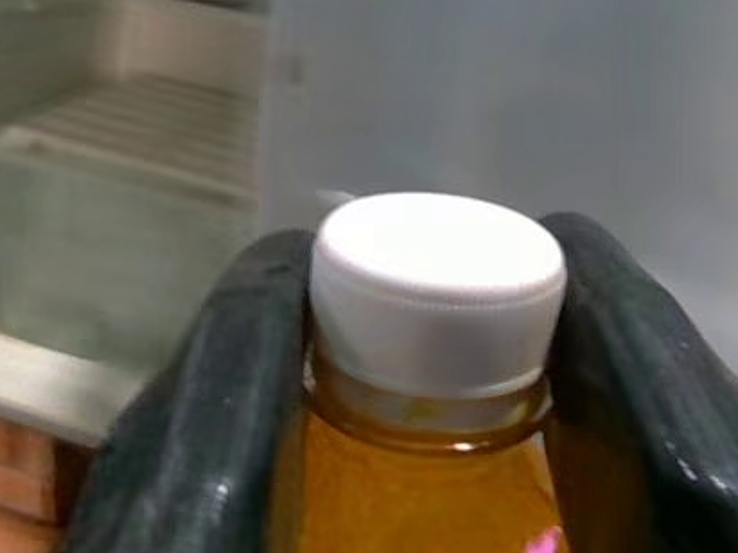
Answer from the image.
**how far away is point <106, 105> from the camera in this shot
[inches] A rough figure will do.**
31 inches

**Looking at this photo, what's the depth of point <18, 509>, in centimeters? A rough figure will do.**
83 centimeters

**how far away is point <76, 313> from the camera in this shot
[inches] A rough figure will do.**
31 inches

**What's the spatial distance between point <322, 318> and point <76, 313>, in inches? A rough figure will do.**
30 inches

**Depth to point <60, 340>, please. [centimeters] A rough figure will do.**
80 centimeters

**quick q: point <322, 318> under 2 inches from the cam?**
No

